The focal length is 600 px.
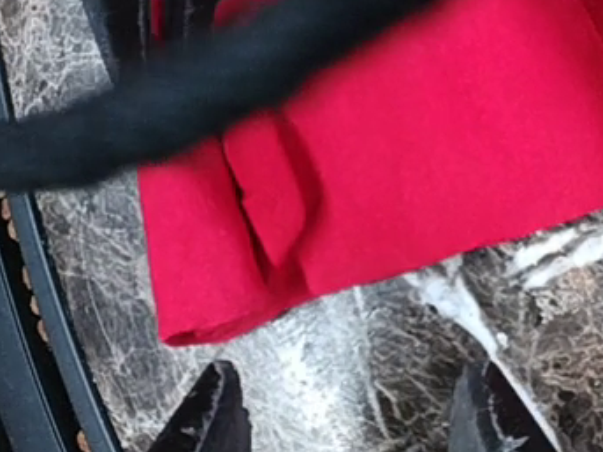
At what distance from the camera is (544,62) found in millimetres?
119

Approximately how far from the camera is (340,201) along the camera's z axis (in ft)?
0.433

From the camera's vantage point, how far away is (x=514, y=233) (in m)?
0.121

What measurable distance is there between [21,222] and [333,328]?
0.321 feet

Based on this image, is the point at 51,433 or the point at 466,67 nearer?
the point at 466,67

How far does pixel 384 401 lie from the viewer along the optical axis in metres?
0.131

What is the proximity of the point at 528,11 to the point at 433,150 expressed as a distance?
1.49 inches

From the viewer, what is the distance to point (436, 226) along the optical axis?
12.7cm

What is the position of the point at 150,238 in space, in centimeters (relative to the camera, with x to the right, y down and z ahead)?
(-3.3, 0.3, 12.9)

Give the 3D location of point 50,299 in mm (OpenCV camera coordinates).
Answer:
(-71, 22, 161)

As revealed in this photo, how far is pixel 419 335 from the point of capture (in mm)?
130

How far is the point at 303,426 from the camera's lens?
13.6 centimetres

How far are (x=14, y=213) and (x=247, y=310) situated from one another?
3.49 inches

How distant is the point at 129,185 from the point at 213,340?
5.0 centimetres

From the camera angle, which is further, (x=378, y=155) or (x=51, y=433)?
(x=51, y=433)

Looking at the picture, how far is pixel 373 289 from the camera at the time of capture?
134 mm

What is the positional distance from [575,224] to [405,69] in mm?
51

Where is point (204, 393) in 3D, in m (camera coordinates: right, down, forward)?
(-0.012, 0.021, 0.072)

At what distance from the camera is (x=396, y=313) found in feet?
0.433

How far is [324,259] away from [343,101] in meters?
0.036
